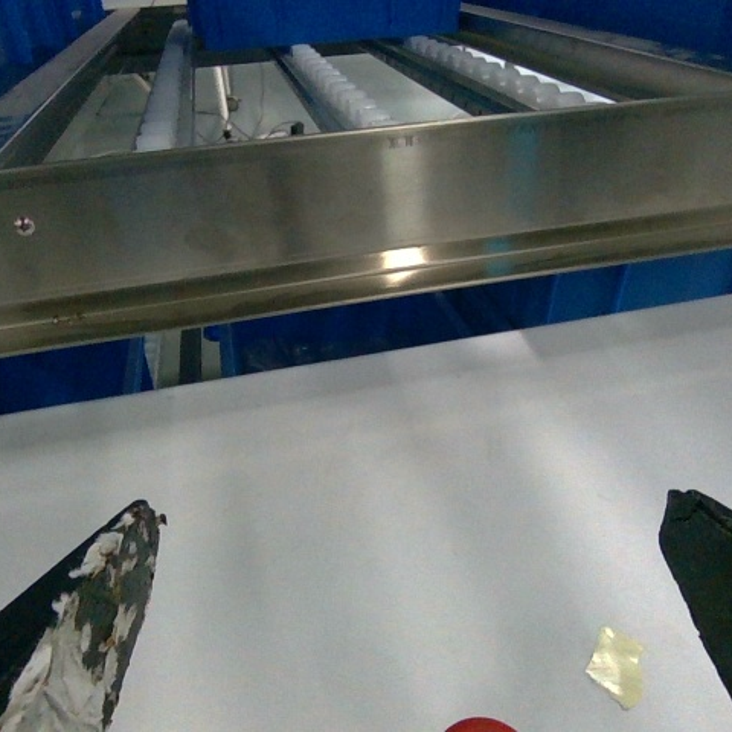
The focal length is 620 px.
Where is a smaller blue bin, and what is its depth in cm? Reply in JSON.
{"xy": [229, 23], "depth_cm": 72.5}
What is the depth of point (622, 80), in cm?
50.4
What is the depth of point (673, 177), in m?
0.37
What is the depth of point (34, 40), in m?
0.57
